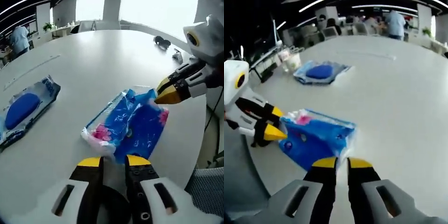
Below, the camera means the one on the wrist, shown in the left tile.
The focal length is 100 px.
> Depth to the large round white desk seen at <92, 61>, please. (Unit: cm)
29.5 cm.
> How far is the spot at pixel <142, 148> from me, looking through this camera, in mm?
131 mm.
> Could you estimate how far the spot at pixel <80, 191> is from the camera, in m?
0.050 m.
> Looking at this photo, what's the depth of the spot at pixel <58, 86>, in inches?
6.8 in.
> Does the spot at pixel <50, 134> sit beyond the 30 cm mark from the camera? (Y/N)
N.
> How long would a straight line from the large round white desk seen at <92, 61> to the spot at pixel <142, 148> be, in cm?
29.6 cm.
